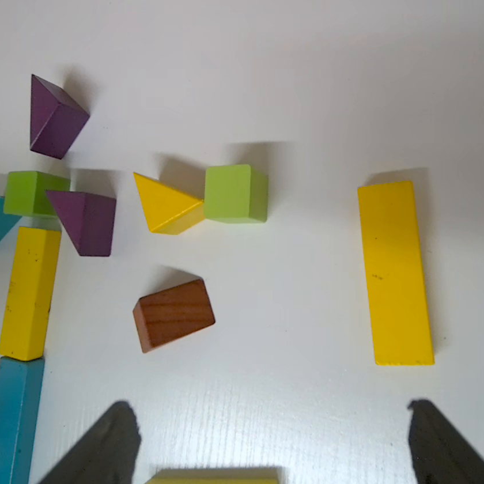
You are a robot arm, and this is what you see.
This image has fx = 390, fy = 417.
Does the green cube at (235, 193) measure less than 2 centimetres from side to side?
no
Determine the physical width of the yellow bar at (39, 242). Report lengths in centimetres. Round it. Spell it out.
three centimetres
What's the actual width across the yellow block at (400, 337) (centimetres)? Round it. Spell it out.
three centimetres
Which is nearer in depth, the yellow block at (400, 337) or the yellow bar at (39, 242)?
the yellow block
